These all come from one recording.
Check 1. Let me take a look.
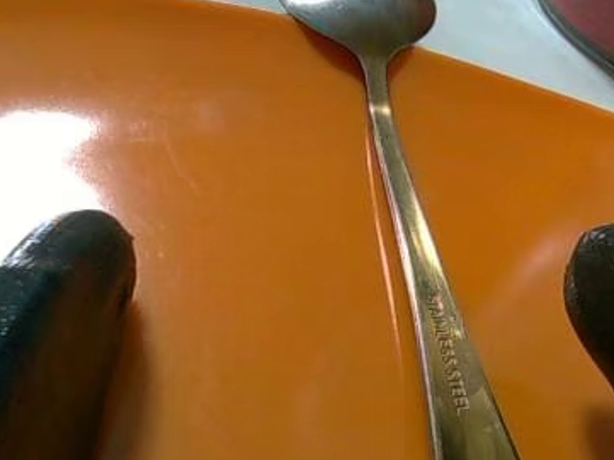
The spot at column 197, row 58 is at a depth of 14.5 centimetres.
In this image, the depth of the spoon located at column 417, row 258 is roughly 11.8 centimetres.
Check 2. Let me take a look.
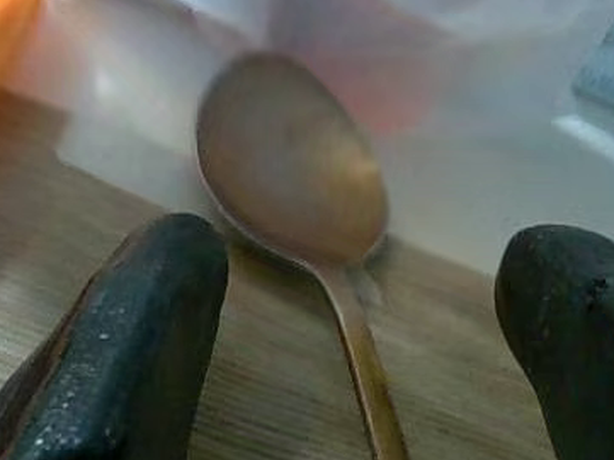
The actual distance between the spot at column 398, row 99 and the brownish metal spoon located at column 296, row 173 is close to 3.0 centimetres.
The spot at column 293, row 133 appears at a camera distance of 14.7 centimetres.
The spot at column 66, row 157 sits 12.7 centimetres from the camera.
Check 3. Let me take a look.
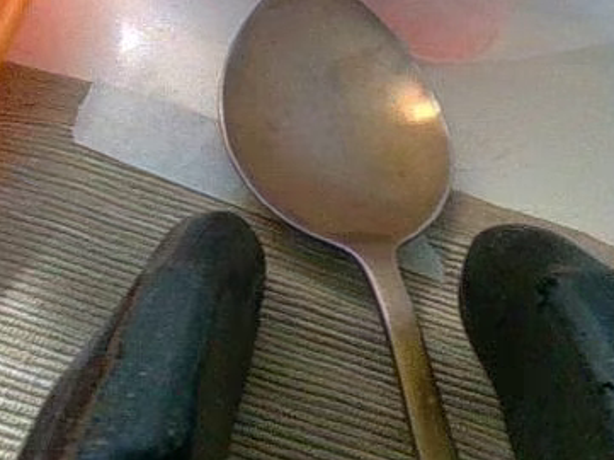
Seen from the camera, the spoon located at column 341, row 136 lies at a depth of 12.1 centimetres.
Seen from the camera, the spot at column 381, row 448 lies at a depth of 9.3 centimetres.
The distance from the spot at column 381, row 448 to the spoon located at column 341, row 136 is 5.4 centimetres.
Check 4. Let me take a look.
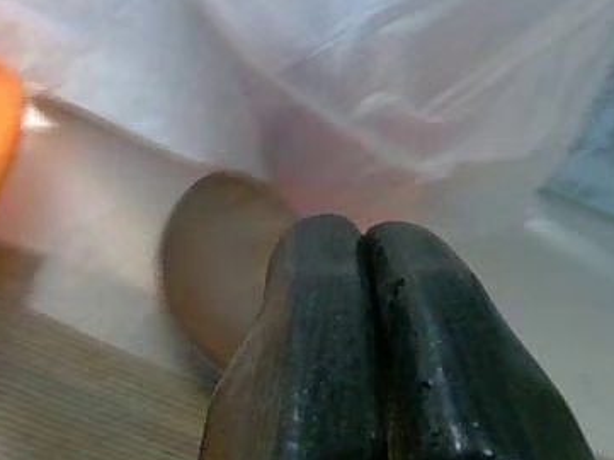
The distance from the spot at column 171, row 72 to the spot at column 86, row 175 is 3.9 centimetres.
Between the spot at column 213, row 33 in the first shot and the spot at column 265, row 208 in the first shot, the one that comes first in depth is the spot at column 265, row 208 in the first shot.
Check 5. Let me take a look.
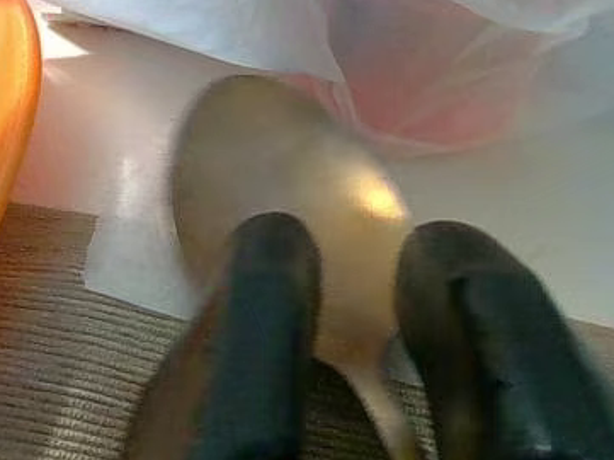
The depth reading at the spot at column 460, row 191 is 13.3 centimetres.
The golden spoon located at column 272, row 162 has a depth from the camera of 13.1 centimetres.
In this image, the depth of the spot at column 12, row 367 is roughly 9.7 centimetres.
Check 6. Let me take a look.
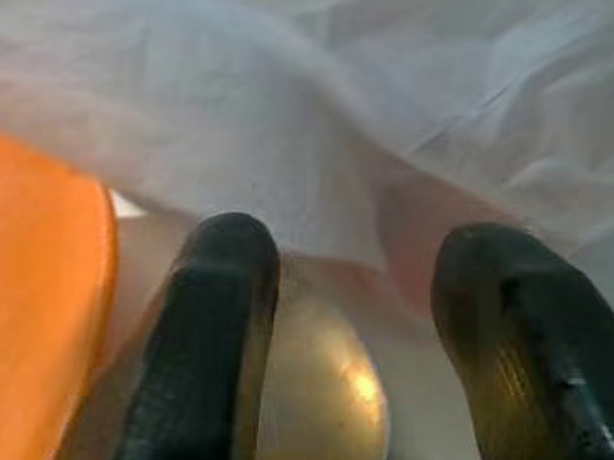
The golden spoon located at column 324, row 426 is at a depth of 12.7 centimetres.
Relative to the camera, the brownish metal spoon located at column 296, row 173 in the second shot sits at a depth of 14.3 centimetres.
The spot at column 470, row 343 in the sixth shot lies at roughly 8.9 centimetres from the camera.
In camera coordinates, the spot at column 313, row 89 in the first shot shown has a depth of 14.6 centimetres.
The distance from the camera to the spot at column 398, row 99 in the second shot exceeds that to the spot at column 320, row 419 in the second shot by 4.7 centimetres.
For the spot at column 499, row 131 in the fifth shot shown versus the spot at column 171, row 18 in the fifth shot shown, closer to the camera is the spot at column 171, row 18 in the fifth shot shown.
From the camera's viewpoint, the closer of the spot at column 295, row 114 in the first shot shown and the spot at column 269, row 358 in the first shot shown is the spot at column 269, row 358 in the first shot shown.
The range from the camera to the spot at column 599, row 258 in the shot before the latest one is 12.8 centimetres.
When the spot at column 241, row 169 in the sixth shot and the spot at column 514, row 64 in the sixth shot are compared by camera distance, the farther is the spot at column 241, row 169 in the sixth shot.
